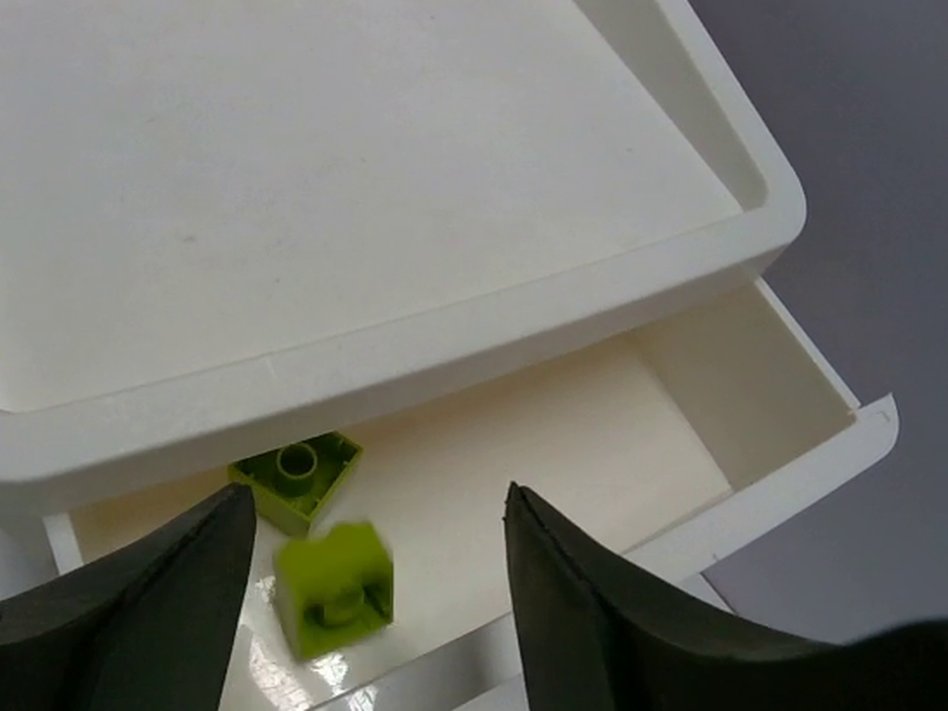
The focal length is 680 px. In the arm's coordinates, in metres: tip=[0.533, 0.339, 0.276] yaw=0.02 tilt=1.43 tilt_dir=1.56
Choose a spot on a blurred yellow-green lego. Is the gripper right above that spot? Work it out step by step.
Blurred yellow-green lego: at (335, 592)
Going straight down, the gripper lands at: (339, 591)
Error right in the image ≈ -0.001 m
Error up in the image ≈ 0.000 m
Image right, in the arm's axes = (cos(yaw), sin(yaw)) = (cos(0.02), sin(0.02)) = (1.000, 0.020)
Image up, in the arm's axes = (-sin(yaw), cos(yaw)) = (-0.020, 1.000)
Move = error right × image right + error up × image up = -0.001 × (1.000, 0.020) + 0.000 × (-0.020, 1.000) = (-0.001, 0.000) m
Goal = tip + move = (0.533, 0.339) + (-0.001, 0.000) = (0.532, 0.339) m
Length of the move = √((-0.001)² + 0.000²) = 0.001 m
Lined up (within 0.02 m)? 0.001 < 0.02, so yes
